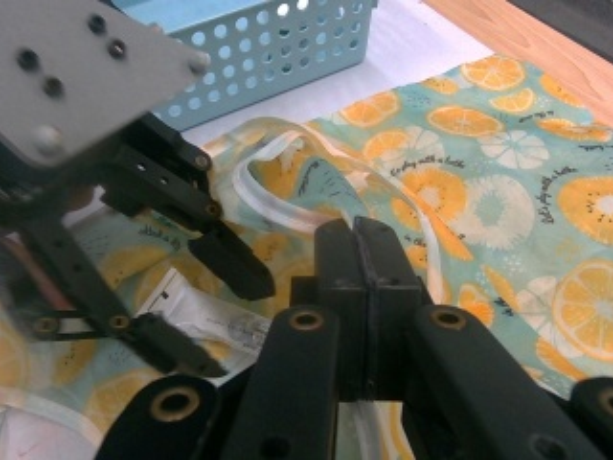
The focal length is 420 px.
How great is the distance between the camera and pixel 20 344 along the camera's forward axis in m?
0.215

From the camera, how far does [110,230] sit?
25.0 cm

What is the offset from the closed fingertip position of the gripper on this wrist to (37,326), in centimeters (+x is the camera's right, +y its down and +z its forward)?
(-10.1, 2.4, 2.7)

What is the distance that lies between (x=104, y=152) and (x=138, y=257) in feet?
0.309

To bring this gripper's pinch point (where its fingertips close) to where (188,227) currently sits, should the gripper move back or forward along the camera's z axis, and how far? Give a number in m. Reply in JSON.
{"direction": "forward", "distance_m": 0.077}

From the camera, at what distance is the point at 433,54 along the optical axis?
1.157 feet

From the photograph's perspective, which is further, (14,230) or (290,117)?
(290,117)

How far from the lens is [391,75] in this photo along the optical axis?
1.114 feet

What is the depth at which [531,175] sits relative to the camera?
24.0 centimetres

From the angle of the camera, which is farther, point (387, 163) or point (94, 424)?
point (387, 163)

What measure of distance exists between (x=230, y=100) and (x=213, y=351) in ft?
0.628

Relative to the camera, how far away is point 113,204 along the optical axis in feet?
0.638

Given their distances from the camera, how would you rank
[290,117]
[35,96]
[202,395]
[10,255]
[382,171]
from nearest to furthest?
[202,395]
[35,96]
[10,255]
[382,171]
[290,117]

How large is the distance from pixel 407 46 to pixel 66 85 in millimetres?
316

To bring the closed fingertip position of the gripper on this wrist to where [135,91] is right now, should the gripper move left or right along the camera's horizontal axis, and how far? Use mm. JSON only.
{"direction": "left", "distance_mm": 59}

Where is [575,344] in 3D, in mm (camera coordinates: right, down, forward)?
(137, 58, 208)

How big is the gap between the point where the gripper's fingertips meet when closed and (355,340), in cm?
3.3

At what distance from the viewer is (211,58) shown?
278 millimetres

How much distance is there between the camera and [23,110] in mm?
107

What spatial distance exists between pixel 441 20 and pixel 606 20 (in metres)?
1.454

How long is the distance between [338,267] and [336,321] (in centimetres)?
1.9

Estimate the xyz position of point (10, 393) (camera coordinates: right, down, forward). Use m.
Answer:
(-0.146, 0.081, 0.205)

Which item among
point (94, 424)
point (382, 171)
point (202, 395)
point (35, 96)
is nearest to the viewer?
point (202, 395)

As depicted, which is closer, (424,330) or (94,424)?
(424,330)

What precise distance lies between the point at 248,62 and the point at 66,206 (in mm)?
191

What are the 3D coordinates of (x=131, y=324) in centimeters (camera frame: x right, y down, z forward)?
(-6.4, 3.5, 15.3)

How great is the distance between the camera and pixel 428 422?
0.069 meters
